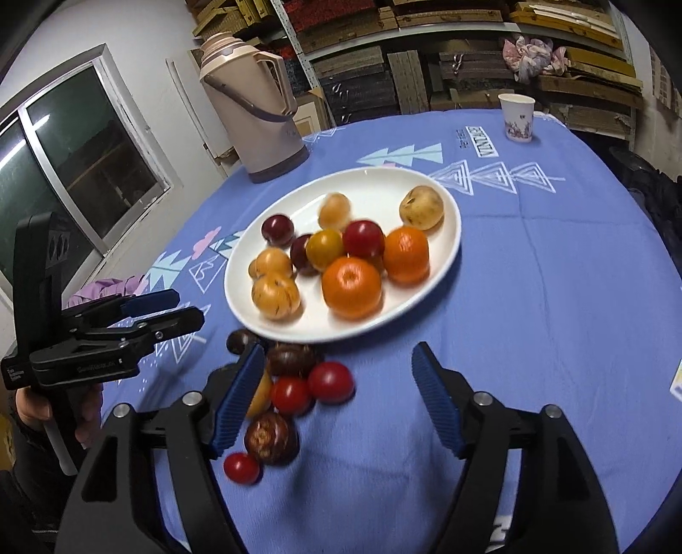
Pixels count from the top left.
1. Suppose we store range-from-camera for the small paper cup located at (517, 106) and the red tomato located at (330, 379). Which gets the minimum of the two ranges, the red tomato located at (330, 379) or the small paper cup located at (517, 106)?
the red tomato
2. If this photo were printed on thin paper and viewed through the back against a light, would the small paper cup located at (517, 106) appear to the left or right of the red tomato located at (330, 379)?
left
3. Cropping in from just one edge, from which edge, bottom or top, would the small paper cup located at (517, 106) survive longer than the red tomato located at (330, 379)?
bottom
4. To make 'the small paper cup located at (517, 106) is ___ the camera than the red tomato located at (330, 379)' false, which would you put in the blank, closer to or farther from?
closer to
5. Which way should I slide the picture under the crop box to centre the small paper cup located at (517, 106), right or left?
left
